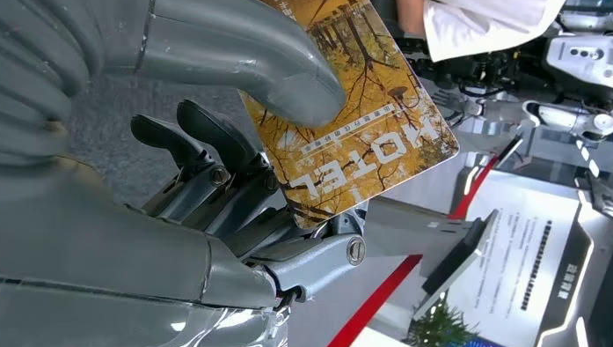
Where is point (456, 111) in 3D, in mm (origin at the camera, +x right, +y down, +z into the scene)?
(672, -277, 1644)

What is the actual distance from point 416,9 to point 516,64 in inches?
30.34

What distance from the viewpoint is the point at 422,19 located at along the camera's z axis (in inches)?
34.93

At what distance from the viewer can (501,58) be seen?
1420mm

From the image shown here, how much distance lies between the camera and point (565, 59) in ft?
4.174

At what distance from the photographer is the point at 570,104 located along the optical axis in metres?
1.368

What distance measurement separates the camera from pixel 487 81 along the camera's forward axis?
1479 millimetres

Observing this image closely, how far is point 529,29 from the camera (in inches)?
29.67

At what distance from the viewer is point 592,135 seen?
133.6 cm

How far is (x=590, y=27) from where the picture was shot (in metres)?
1.384

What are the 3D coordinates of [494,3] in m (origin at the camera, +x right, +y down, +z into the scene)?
(0.396, -0.356, 0.759)

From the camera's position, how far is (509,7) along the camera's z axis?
0.745m

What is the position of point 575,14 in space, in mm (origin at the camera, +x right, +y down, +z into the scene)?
(1054, -622, 1390)
